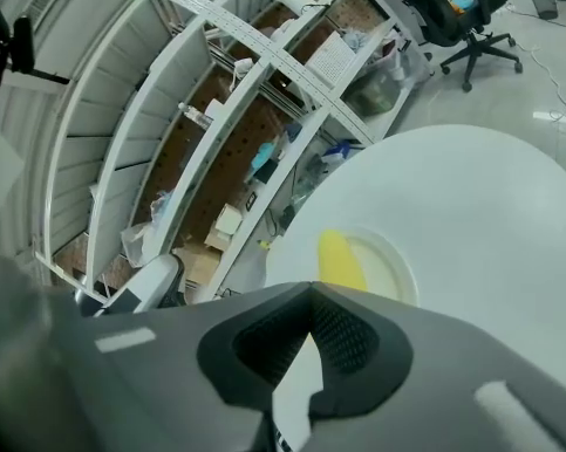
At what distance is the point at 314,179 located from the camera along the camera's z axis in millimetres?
1317

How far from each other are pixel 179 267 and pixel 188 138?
150.0 centimetres

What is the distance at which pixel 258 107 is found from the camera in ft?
4.18

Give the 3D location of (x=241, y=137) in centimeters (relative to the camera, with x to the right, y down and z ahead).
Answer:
(-36.1, -72.2, 136.5)

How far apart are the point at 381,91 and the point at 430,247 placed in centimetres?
120.4

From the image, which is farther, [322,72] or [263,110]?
[263,110]

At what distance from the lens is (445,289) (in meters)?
0.12

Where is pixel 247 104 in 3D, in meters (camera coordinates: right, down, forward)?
(-0.307, -0.935, 1.203)

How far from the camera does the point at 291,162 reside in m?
0.92

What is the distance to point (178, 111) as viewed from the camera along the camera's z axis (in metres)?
1.12

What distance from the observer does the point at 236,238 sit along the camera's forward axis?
1.09m

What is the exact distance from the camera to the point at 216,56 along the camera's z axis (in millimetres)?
971

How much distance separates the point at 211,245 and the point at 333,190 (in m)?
0.96

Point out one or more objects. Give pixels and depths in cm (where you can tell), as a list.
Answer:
- office chair [437, 5]
- corn [338, 258]: 19.7 cm

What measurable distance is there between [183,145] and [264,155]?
0.82 m

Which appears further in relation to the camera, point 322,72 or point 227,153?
point 227,153

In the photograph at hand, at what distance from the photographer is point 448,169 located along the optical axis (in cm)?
14.5

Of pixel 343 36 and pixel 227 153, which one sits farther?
pixel 227 153
